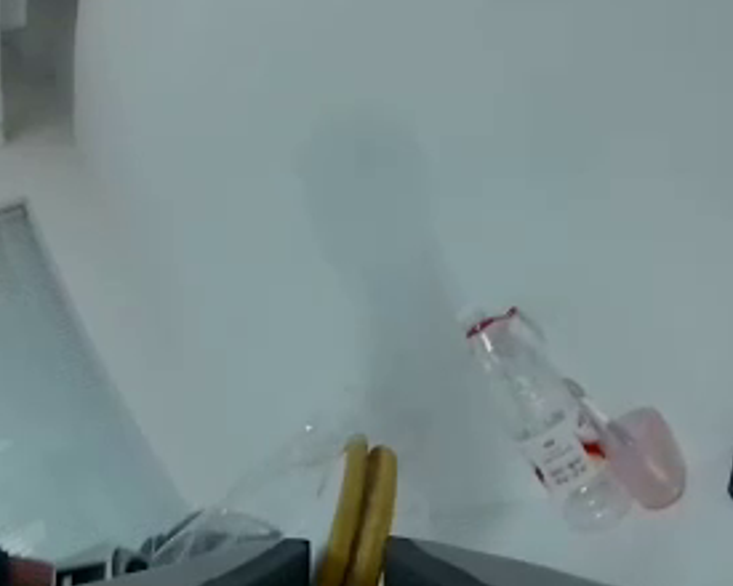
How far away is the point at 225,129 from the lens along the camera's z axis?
28.64 inches

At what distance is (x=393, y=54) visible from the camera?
1.532ft

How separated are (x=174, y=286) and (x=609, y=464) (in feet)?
3.68

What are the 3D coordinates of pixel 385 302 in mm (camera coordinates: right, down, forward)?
(28, 14, 609)

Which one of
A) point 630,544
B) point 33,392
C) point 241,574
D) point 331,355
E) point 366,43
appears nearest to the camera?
point 241,574

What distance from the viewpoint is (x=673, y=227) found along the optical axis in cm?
33.6

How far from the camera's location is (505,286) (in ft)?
1.56

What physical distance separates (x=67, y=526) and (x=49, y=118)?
171.1cm

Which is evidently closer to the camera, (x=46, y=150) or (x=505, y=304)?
(x=505, y=304)

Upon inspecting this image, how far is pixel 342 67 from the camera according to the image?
52.0cm

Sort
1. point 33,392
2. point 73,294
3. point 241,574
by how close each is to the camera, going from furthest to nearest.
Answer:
point 73,294
point 33,392
point 241,574

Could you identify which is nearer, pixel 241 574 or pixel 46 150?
pixel 241 574

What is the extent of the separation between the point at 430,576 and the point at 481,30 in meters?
0.48

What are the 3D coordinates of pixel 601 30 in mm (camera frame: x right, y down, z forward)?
(219, -251, 321)

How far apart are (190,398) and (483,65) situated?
1240 mm

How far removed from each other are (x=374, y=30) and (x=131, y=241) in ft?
3.68

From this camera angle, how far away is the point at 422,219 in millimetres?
521

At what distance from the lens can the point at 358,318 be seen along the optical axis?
2.151 feet

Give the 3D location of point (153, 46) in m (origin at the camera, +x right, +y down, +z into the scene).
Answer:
(-0.489, -0.591, 0.813)

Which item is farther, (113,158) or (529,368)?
(113,158)

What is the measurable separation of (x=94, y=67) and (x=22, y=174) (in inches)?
24.96

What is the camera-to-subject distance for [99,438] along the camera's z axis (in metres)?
1.10

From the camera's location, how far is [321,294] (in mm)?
696
